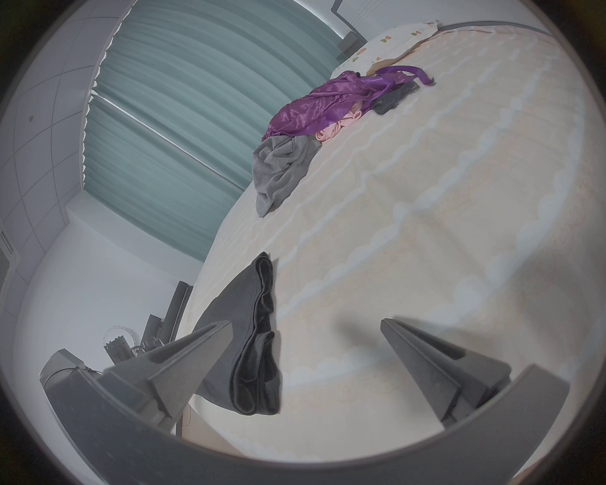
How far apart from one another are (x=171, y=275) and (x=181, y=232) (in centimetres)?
67.8

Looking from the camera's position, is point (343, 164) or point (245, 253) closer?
point (343, 164)

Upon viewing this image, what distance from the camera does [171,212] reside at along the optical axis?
179.7cm

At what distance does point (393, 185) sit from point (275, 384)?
0.740 ft

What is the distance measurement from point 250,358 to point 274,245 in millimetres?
181

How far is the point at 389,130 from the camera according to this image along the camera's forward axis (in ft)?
0.615

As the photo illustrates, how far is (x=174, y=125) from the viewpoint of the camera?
3.617ft

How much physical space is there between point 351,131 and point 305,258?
27.4 cm

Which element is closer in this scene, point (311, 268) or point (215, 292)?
point (311, 268)

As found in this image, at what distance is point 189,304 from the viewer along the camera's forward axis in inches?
33.15

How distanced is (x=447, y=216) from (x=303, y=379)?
0.170 m

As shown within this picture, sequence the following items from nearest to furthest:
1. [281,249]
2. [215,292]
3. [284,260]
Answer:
1. [284,260]
2. [281,249]
3. [215,292]

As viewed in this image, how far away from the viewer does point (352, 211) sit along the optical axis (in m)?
0.173

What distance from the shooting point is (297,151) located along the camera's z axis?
351 mm

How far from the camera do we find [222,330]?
84 mm

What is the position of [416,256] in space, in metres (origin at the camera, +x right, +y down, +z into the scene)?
(0.079, 0.010, 0.100)

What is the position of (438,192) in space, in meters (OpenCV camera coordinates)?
(0.108, -0.040, 0.103)

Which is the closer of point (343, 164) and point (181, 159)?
point (343, 164)

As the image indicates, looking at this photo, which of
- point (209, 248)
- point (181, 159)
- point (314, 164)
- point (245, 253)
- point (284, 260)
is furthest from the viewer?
point (209, 248)

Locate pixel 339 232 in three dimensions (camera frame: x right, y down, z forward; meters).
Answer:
(0.040, -0.012, 0.174)

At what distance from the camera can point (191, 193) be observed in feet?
5.418

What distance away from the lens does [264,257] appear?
0.240 metres

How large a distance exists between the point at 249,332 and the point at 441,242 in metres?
0.199
